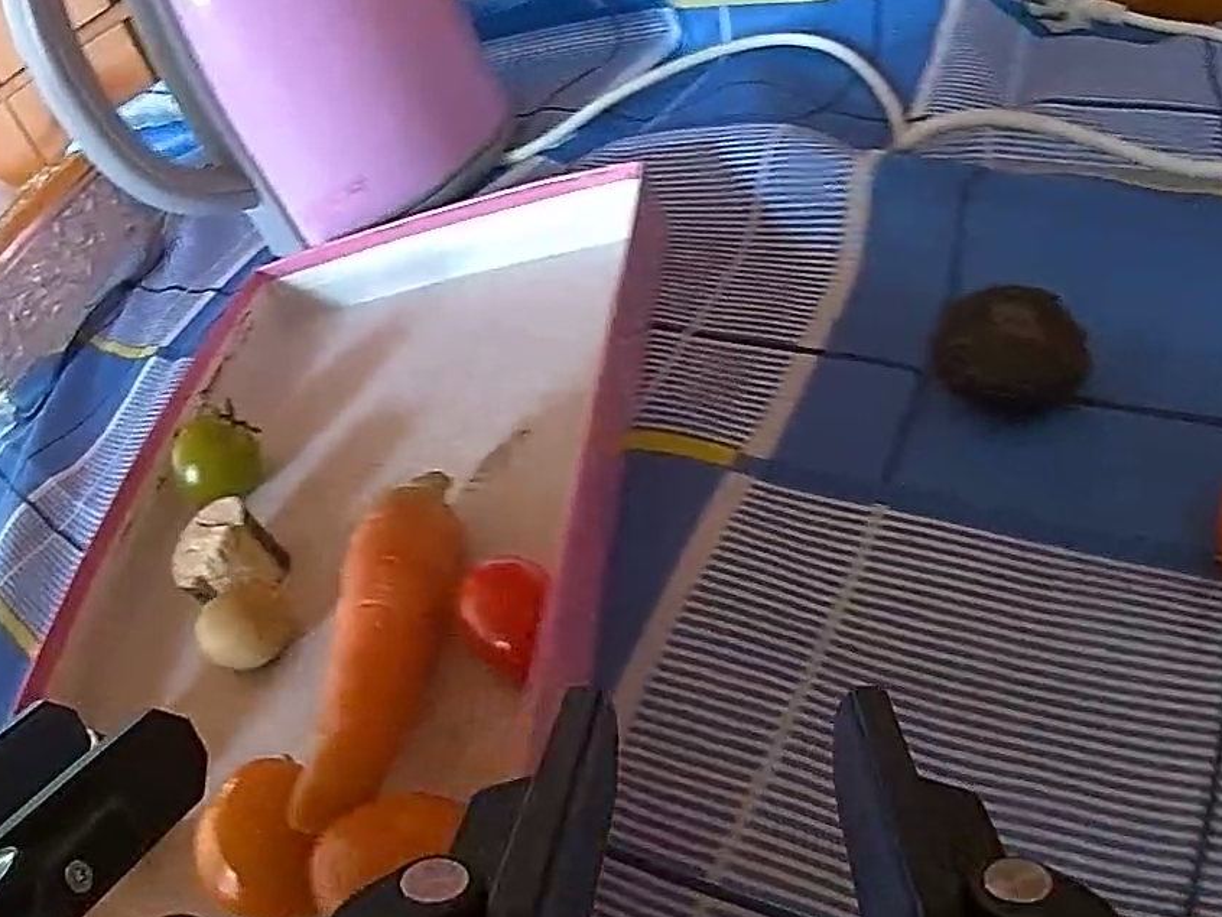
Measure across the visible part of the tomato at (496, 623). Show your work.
Physical size ≈ 2.4 cm
Endpoints: (488, 661), (511, 557)
Apparent size = √((511 - 488)² + (661 - 557)²) = 107 px
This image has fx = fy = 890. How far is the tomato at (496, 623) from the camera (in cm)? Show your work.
Depth = focal length · physical size / apparent size = 890 · 2.4 / 107 = 20.0 cm
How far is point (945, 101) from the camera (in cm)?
33.5
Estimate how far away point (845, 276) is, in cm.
28.1
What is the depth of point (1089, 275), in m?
0.25
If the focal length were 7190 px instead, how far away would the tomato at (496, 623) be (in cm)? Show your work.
Depth = focal length · physical size / apparent size = 7190 · 2.4 / 107 = 161.3 cm
